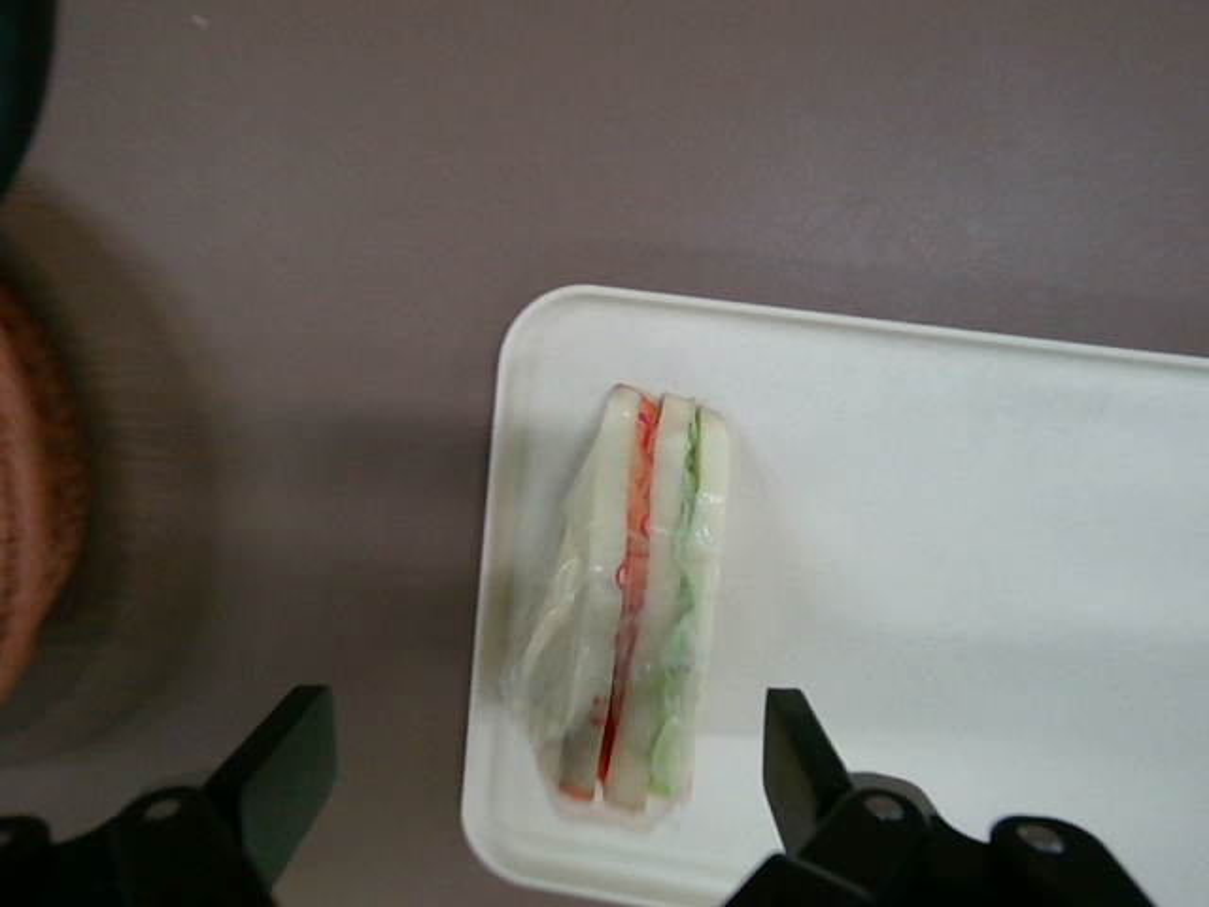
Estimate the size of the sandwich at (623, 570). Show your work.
Real size ≈ 14.6 cm
Edge pixels: (591, 800), (648, 398)
Size in the image = √((648 - 591)² + (800 - 398)²) = 406 px
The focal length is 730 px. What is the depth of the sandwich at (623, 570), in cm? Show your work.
Distance from the camera = focal length × real size / size in the image = 730 × 14.6 / 406 = 26.3 cm
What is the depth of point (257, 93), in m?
0.288
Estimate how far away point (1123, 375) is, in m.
0.270
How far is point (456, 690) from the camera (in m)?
0.326
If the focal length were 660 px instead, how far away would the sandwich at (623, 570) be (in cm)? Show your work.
Distance from the camera = focal length × real size / size in the image = 660 × 14.6 / 406 = 23.7 cm
